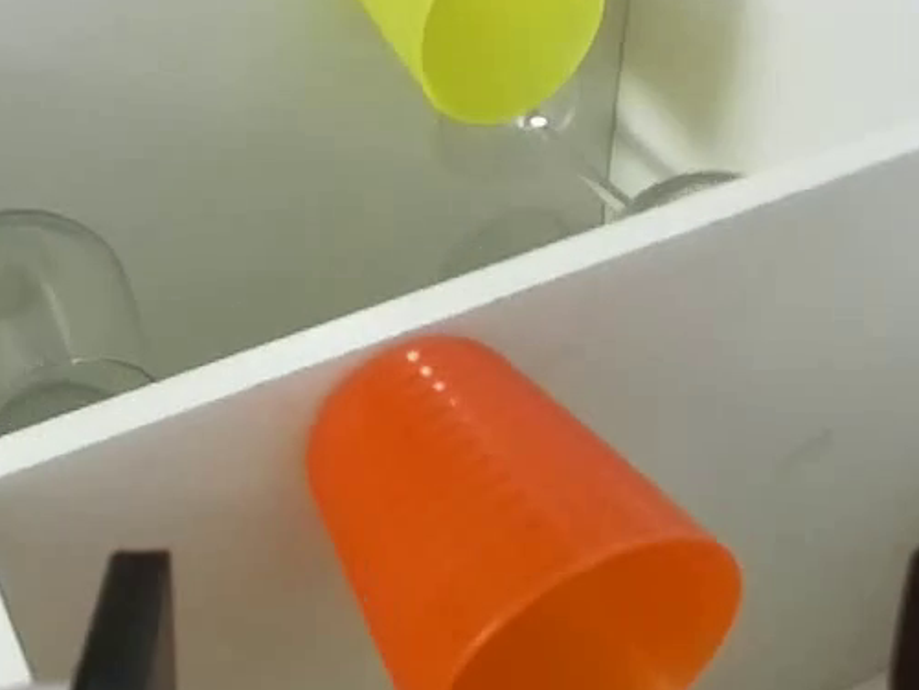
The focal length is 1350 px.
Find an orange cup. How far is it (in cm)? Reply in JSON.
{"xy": [469, 514], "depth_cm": 28.1}
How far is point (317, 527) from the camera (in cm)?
35.2
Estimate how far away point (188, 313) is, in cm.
60.4
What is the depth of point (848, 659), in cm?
56.9
